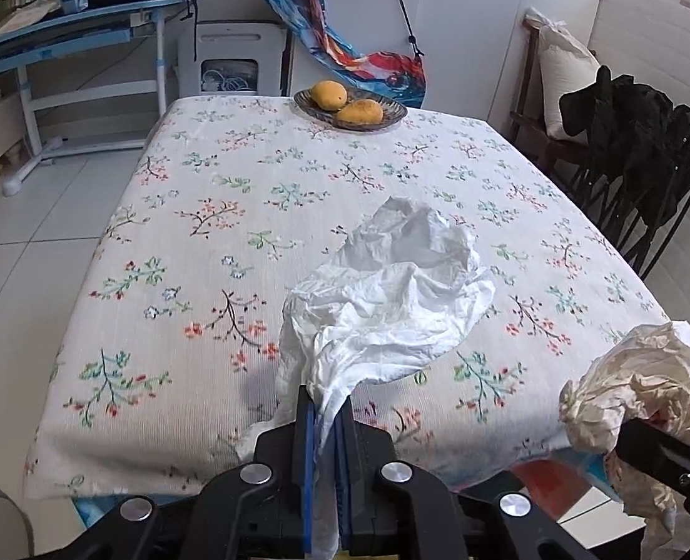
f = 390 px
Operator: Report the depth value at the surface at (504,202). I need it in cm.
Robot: The camera is 37.6 centimetres from the surface at (504,202).
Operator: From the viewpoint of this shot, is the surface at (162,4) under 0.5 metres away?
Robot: no
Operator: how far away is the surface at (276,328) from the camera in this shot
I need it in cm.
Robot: It's roughly 20.7 centimetres from the lens.
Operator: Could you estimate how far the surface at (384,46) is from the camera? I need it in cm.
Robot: The camera is 112.1 centimetres from the surface at (384,46).
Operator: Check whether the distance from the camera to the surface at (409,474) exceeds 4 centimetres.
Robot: yes
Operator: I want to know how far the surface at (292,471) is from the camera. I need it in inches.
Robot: I'd say 3.0 inches.
